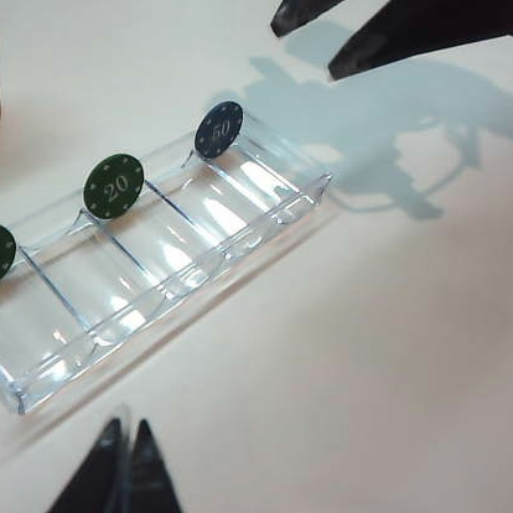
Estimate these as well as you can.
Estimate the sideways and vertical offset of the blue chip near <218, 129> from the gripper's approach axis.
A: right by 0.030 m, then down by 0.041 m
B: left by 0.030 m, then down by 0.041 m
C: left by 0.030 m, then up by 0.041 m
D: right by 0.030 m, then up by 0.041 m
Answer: A
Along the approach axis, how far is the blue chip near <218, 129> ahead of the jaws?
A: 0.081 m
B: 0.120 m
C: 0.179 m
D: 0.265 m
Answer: D
